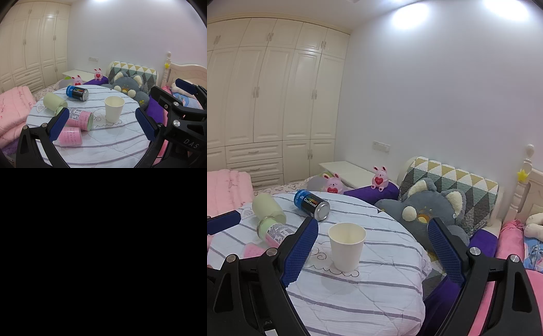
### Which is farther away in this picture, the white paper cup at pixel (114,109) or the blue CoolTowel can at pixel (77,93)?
The blue CoolTowel can

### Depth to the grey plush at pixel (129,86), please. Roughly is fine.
88 cm

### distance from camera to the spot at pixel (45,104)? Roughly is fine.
28 cm

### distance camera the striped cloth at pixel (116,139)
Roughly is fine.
21 cm

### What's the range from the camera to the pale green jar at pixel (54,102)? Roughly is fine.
28 cm

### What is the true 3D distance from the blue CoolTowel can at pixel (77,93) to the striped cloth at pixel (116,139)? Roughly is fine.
28 cm

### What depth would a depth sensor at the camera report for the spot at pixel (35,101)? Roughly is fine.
73 cm

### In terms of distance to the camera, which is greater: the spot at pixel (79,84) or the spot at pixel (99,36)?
The spot at pixel (99,36)

